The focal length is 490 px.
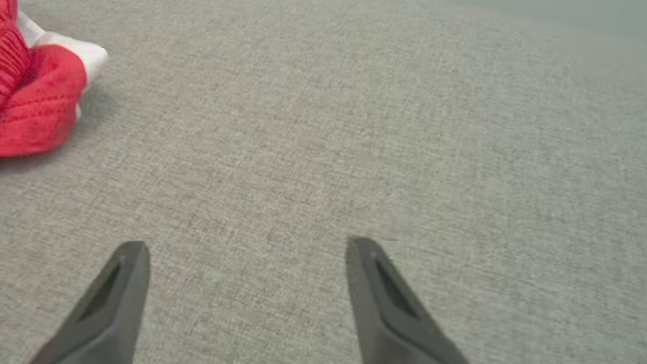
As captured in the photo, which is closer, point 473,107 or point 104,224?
point 104,224

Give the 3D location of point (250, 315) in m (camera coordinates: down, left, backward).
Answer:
(0.039, 0.021, -0.143)

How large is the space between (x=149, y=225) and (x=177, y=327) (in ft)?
0.129

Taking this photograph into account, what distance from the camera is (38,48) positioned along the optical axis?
0.181 m

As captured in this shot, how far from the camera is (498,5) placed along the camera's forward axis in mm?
641

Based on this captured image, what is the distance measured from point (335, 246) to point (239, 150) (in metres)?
0.055

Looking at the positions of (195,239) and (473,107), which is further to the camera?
(473,107)

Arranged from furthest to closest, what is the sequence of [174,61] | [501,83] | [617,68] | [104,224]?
[617,68] > [501,83] > [174,61] > [104,224]

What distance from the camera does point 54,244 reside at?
149 millimetres

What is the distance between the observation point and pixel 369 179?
7.46 inches

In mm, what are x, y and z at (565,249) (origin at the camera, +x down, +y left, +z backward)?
(23, -79, -180)

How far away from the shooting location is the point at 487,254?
0.173 meters

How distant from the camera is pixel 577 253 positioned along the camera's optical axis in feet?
0.590

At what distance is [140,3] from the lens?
27.4cm

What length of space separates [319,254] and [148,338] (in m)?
0.060

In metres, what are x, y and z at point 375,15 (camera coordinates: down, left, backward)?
(-0.095, -0.028, -0.302)

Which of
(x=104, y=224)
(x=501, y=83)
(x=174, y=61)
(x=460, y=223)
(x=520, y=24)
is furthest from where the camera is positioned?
(x=520, y=24)

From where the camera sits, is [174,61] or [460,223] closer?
[460,223]

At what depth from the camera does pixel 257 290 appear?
14.9 cm

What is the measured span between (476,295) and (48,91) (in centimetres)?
16.1

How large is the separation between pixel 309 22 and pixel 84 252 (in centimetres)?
18.5

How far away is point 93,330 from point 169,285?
0.071 m

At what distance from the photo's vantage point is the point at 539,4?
0.630 meters
